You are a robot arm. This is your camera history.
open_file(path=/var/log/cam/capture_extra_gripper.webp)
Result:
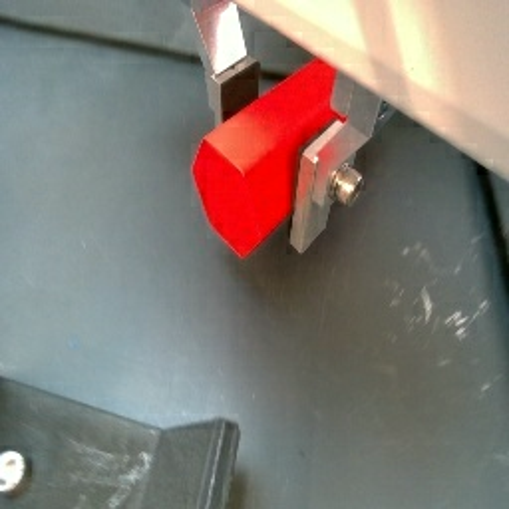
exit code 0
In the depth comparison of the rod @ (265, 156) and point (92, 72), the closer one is the rod @ (265, 156).
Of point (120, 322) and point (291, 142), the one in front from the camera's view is point (291, 142).
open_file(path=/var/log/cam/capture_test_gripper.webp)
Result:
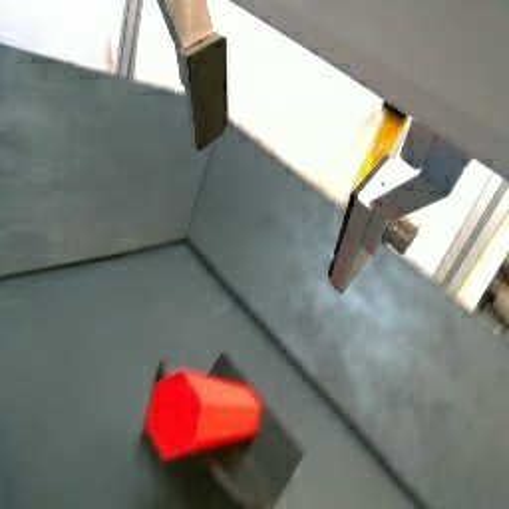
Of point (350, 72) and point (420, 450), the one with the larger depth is point (420, 450).
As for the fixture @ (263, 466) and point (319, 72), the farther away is point (319, 72).
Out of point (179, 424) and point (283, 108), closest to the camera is point (179, 424).
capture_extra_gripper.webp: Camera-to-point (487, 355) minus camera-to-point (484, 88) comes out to 8.3 cm.
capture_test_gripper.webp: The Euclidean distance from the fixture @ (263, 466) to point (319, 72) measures 55.3 cm.
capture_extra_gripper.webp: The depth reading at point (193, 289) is 15.3 cm.
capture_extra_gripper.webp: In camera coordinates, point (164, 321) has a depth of 14.5 cm.
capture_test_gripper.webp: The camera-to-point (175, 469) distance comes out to 28.8 cm.
